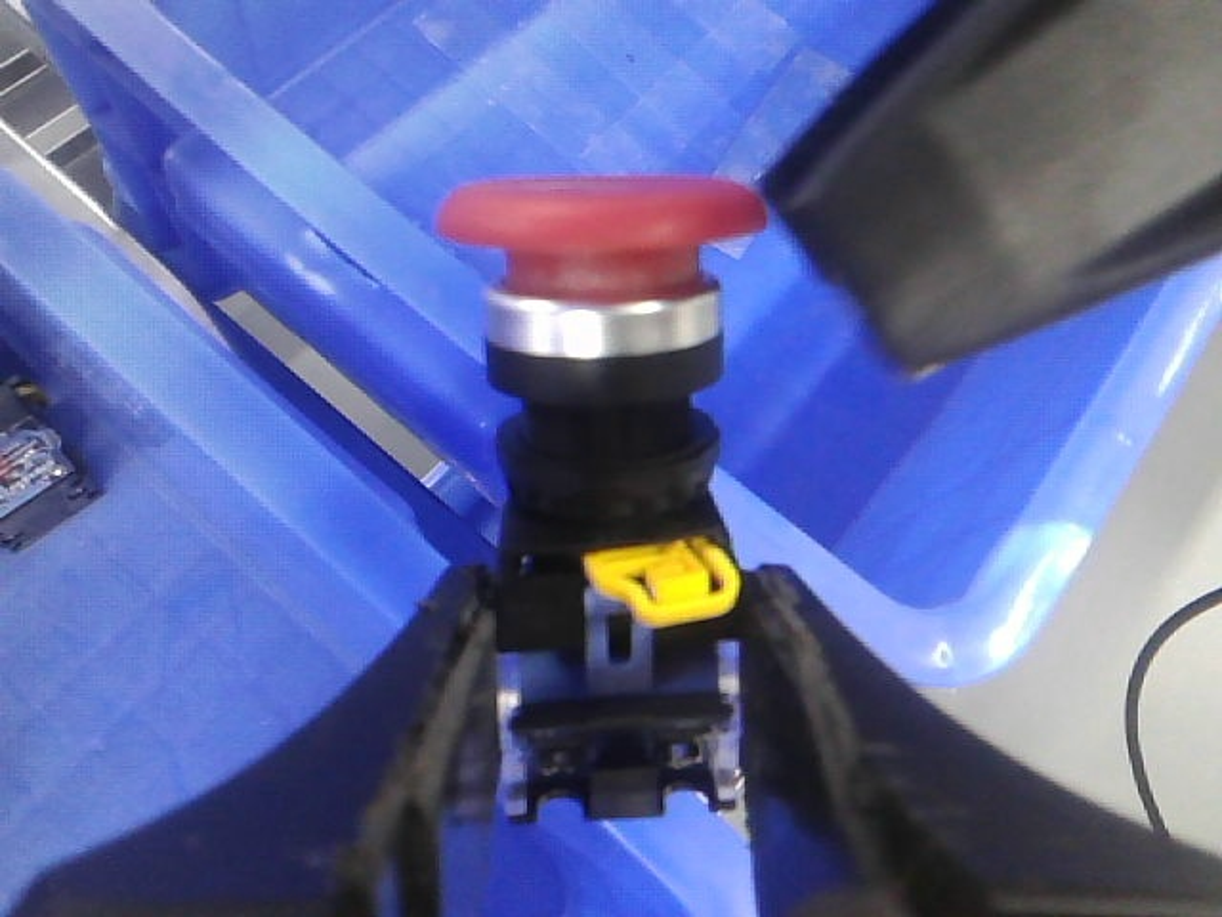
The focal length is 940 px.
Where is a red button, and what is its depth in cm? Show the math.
Pixel: (583, 237)
Endpoints: (449, 238), (726, 238)
Apparent size = 726 - 449 = 277 px
True size ≈ 3.3 cm
Distance = focal length × true size / apparent size = 940 × 3.3 / 277 = 11.2 cm
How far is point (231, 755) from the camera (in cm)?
28.9
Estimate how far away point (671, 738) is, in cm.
10.6
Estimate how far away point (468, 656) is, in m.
0.100
